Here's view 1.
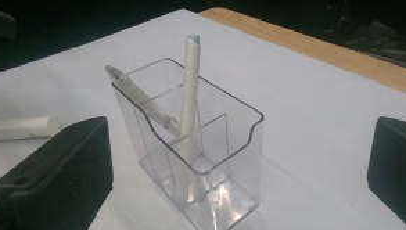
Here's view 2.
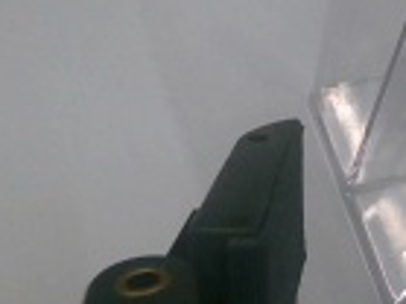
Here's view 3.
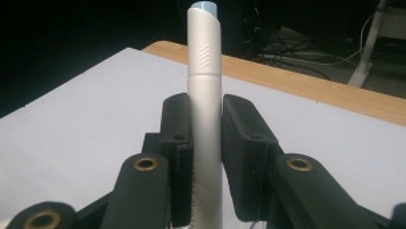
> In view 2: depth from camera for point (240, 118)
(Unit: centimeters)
Depth: 22cm.
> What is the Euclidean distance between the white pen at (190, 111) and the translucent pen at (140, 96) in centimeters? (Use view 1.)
That's roughly 4cm.
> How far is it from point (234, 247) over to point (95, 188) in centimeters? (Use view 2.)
Best guess: 14cm.
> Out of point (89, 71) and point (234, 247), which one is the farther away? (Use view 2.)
Point (89, 71) sits farther back.
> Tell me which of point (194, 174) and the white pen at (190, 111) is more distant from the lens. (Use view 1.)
The white pen at (190, 111).
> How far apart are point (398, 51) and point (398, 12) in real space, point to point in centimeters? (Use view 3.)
Just about 51cm.
